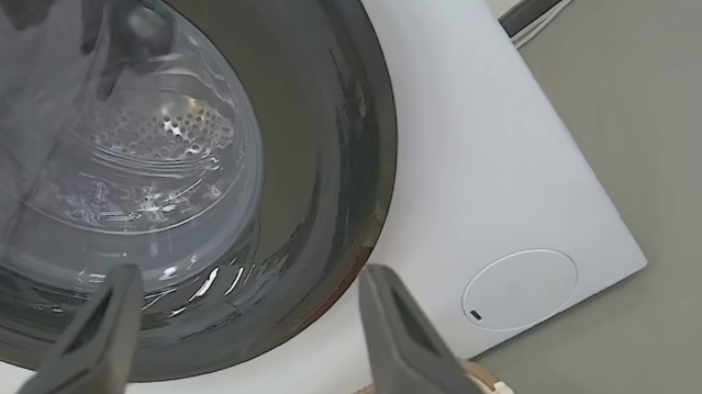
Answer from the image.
Judging from the image, how far is point (298, 349) from point (36, 209)? Answer in meters. Return JSON.
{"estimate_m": 0.317}
Distance of point (544, 267) from the lens? Answer in meters. Return JSON.
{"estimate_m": 0.590}
Tell me the distance from the viewpoint to point (84, 51). Answer in meters. Return JSON.
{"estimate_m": 0.417}
What's the range from the camera to point (203, 165)? Answer in meters. Return JSON.
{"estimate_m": 0.489}
Is the separation between point (477, 98) and the camera under 1.1 m? Return JSON.
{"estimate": true}
